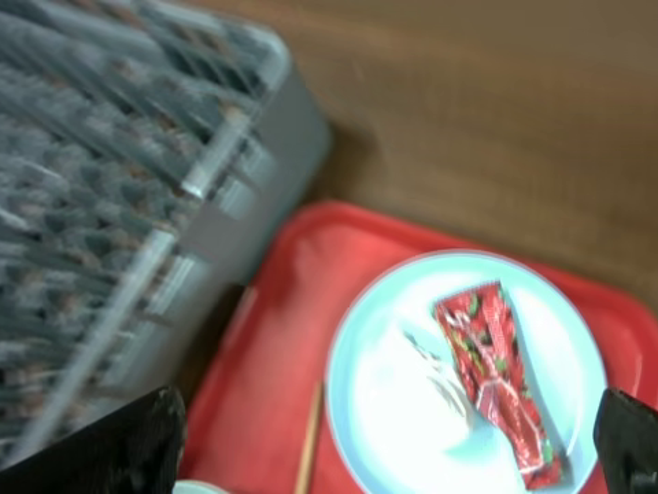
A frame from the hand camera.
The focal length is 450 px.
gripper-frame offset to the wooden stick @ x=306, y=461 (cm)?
It's 5.9 cm left, 19.6 cm down and 14.8 cm forward.
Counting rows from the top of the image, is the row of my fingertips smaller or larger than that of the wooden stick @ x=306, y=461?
The row number is smaller for the fingertips.
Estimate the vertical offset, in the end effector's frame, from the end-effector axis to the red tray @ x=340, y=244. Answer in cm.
The up/down move of the end effector in its own frame that lines it up with the red tray @ x=340, y=244 is 8.1 cm down.
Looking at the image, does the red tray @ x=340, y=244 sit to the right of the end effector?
no
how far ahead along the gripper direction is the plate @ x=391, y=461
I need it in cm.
I'd say 14.3 cm.
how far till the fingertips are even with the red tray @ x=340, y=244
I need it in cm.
About 26.2 cm.
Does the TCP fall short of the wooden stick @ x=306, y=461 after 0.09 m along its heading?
yes
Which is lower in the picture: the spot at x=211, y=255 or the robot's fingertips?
The robot's fingertips are lower in the picture.
